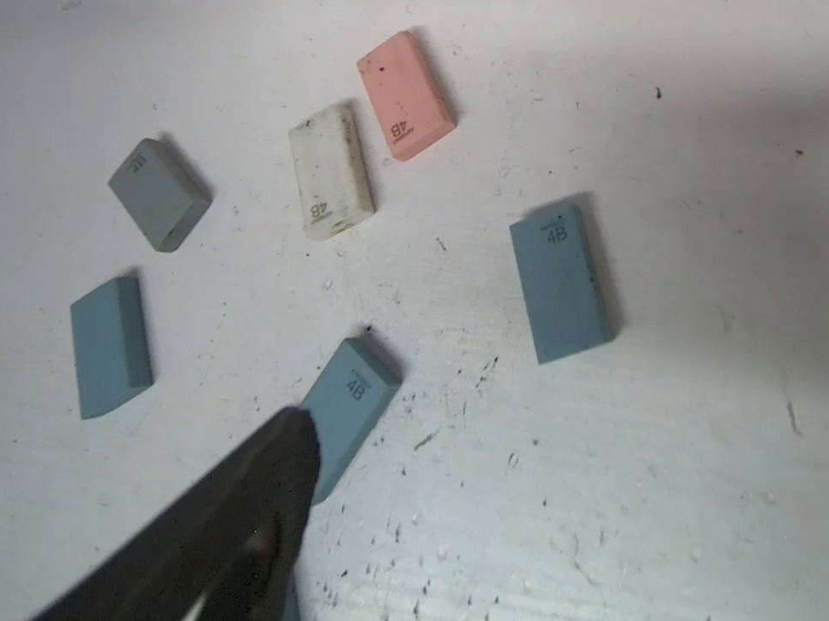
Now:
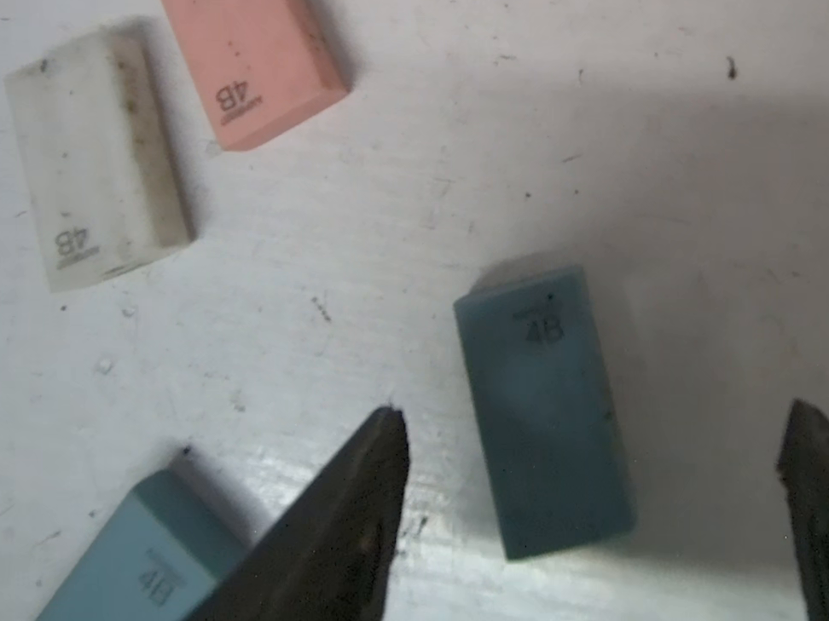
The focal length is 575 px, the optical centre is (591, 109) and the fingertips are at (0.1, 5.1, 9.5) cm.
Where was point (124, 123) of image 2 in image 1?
[345, 148]
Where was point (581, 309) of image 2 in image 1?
[577, 223]
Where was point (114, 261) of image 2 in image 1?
[339, 217]
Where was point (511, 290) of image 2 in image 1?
[539, 216]
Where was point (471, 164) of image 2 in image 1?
[519, 158]
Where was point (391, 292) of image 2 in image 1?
[478, 231]
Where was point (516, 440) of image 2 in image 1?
[542, 296]
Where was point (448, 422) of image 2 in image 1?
[509, 302]
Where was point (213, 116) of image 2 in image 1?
[389, 141]
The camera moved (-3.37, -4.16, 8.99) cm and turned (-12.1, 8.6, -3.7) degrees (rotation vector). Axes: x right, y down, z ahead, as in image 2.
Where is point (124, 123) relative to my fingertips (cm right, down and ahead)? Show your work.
In image 1: (345, 148)
Lens distortion: small
Without the rotation = (345, 148) rotated by (12.1, -8.6, 3.7) degrees = (233, 3)
Disparity in y = 3 - 123 = -120 px
Pixels from centre = 3 - 109 = -106 px
Depth = (focal length · move down - pixels from centre · move ahead) / disparity = (575 · (-4.16) - (-106) · 8.99) / (-120) = (-2392 - (-952.94)) / (-120) = -1439.06 / (-120) = 12.0 cm
Right of the camera = (x - centre x) · depth / focal length = (124 - 591) · 12.0 / 575 = -9.7 cm
Down from the camera = (y - centre y) · depth / focal length = (123 - 109) · 12.0 / 575 = 0.3 cm
From the fingertips = (right, down, depth) - fingertips = (-9.7, 0.3, 12.0) - (0.1, 5.1, 9.5) = (-9.8, -4.8, 2.5) cm
Between the fingers? no
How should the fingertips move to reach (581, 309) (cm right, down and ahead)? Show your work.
In image 1: (577, 223)
Lens distortion: small
Without the rotation = (577, 223) rotated by (12.1, -8.6, 3.7) degrees = (487, 97)
Disparity in y = 97 - 309 = -212 px
Pixels from centre = 97 - 109 = -12 px
Depth = (focal length · move down - pixels from centre · move ahead) / disparity = (575 · (-4.16) - (-12) · 8.99) / (-212) = (-2392 - (-107.88)) / (-212) = -2284.12 / (-212) = 10.8 cm
Right of the camera ≈ -0.2 cm
Down from the camera ≈ 3.5 cm
From the fingertips = (right, down, depth) - fingertips = (-0.2, 3.5, 10.8) - (0.1, 5.1, 9.5) = (-0.3, -1.6, 1.3) cm
Between the fingers? no
